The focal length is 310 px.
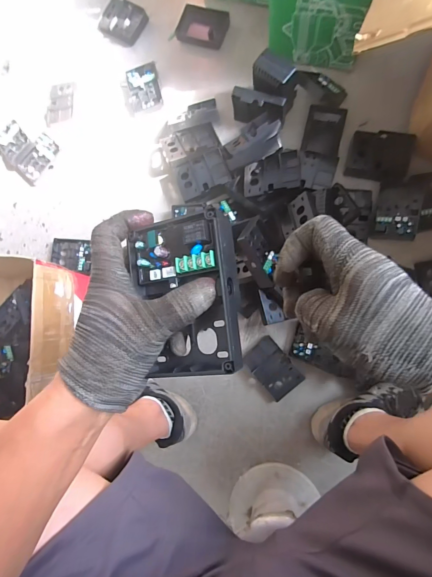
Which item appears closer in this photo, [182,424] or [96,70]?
[182,424]

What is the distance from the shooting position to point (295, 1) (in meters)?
0.62

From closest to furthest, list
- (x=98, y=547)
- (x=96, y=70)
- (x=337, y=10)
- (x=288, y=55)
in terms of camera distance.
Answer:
(x=98, y=547) < (x=337, y=10) < (x=288, y=55) < (x=96, y=70)

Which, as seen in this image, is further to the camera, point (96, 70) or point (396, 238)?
point (96, 70)

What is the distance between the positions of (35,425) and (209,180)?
62.8cm

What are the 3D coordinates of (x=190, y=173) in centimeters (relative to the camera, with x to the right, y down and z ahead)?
(-5.9, -27.2, 74.0)

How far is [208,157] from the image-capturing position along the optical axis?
2.381 feet

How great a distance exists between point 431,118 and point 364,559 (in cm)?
71.5

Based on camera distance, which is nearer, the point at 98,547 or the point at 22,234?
the point at 98,547

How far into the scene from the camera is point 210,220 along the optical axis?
9.37 inches

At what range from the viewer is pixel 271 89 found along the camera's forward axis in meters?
0.67

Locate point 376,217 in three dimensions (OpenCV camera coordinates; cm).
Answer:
(35.8, -15.9, 70.1)

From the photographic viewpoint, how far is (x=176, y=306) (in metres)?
0.22

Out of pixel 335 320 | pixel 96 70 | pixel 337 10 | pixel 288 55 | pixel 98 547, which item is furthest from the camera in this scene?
pixel 96 70

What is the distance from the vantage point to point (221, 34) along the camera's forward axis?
0.80 meters

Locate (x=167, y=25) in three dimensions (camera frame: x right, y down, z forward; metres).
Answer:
(-0.126, -0.681, 0.815)

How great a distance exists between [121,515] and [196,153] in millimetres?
679

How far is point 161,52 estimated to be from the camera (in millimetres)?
811

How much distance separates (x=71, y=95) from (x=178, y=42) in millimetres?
312

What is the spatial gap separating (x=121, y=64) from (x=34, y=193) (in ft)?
1.32

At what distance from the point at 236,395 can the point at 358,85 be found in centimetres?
80.9

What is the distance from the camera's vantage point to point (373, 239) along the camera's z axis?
27.27 inches

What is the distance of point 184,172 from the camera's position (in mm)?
741
